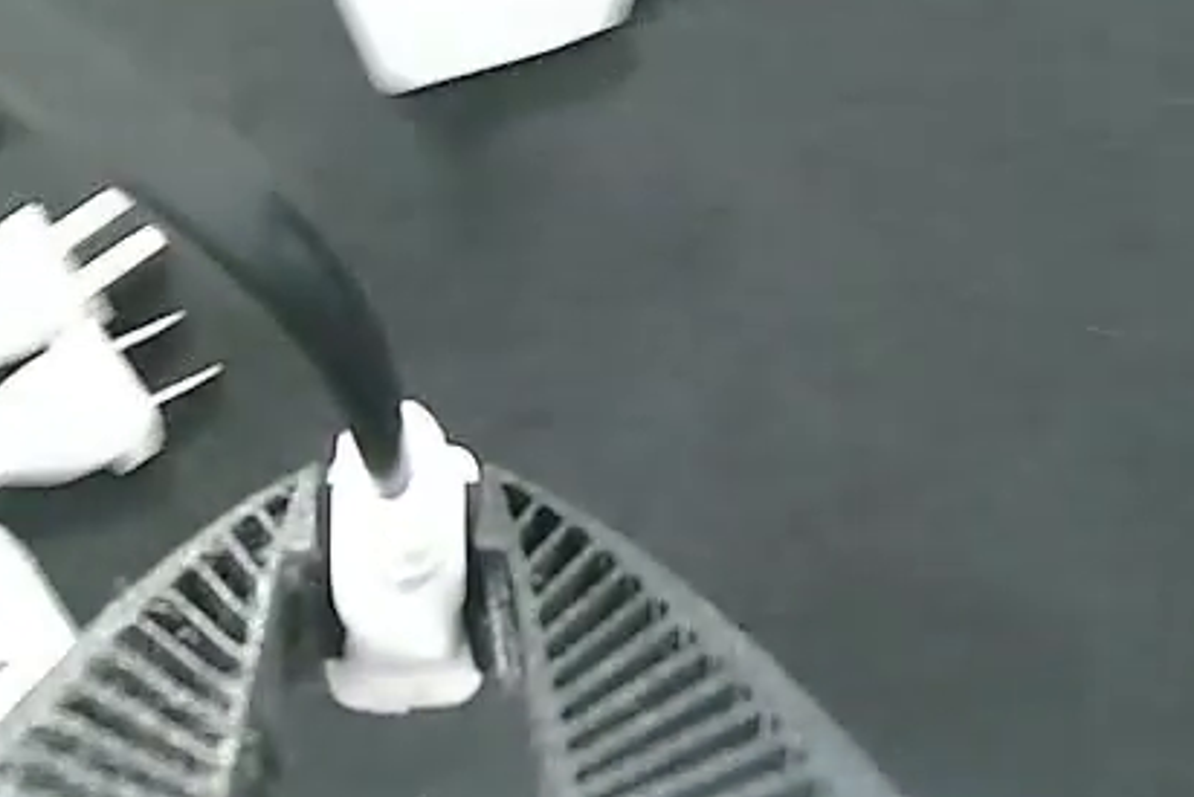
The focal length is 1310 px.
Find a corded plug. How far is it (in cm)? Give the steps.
Position in the image: (392, 604)
Endpoints: (328, 557), (468, 557)
Size in pixels = 468 - 328 = 140 px
True size ≈ 1.3 cm
Distance from the camera = focal length · true size / size in pixels = 1310 · 1.3 / 140 = 12.2 cm
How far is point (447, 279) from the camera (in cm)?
23.7
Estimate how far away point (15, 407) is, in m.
0.21
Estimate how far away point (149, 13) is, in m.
0.26
